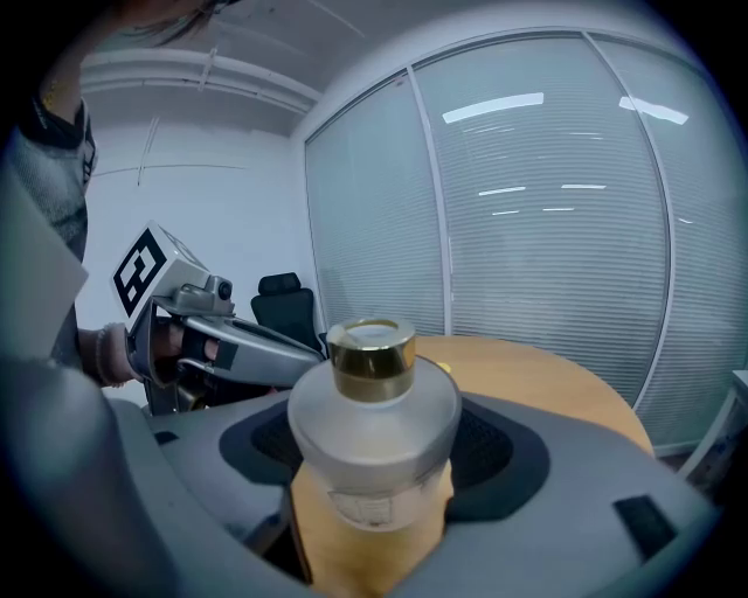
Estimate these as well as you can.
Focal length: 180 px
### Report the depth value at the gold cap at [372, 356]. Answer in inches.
It's 2.4 inches away.

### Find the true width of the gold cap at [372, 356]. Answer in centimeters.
Approximately 3.3 centimeters.

